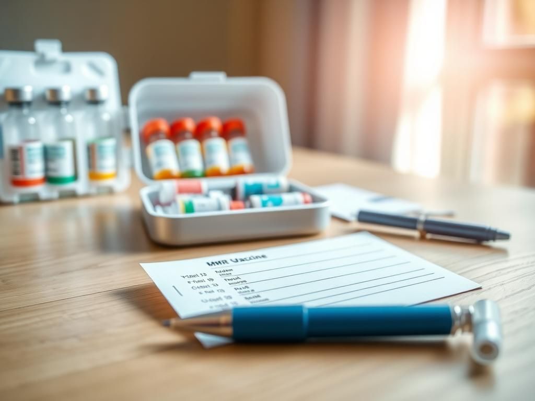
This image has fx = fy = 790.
### Which is farther out, the white plastic case at [262, 144] or the black pen at [435, 226]?
a) the black pen
b) the white plastic case
b) the white plastic case

### Need the bigger of the blue pen at [356, 323] and the open case lid at [223, 106].
a) the blue pen
b) the open case lid
a) the blue pen

### I'm about to grab the white plastic case at [262, 144]. How wide is it?
a) 221 mm
b) 794 mm
c) 117 mm
d) 419 mm
c) 117 mm

### Could you tell me the width of the vial with green cap at [59, 137]?
a) 33 mm
b) 19 mm
b) 19 mm

### So how long's the white paper card at [304, 277]?
a) 48 mm
b) 28 mm
c) 147 mm
d) 84 mm
c) 147 mm

### farther from camera: the white paper card at [304, 277] or the vial with green cap at [59, 137]?
a) the vial with green cap
b) the white paper card
a) the vial with green cap

